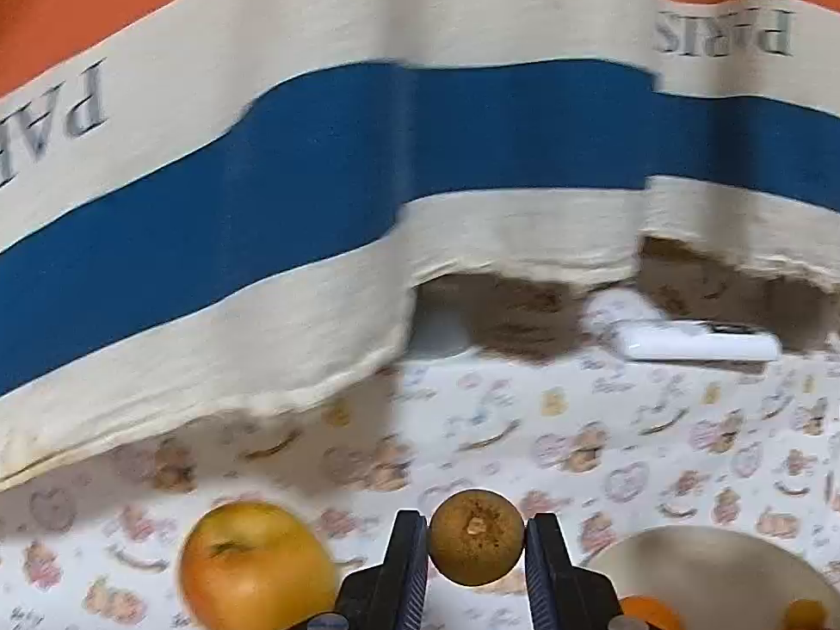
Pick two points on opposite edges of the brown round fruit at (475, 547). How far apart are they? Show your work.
Actual size: about 2.3 cm
Edges: (475, 488), (475, 587)
Apparent size = 587 - 488 = 99 px
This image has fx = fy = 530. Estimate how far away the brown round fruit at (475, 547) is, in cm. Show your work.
Depth = focal length * actual size / apparent size = 530 * 2.3 / 99 = 12.3 cm
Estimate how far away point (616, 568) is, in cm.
33.0
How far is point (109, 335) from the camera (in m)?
0.19
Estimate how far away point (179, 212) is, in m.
0.18
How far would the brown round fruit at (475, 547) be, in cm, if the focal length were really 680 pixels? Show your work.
Depth = focal length * actual size / apparent size = 680 * 2.3 / 99 = 15.8 cm
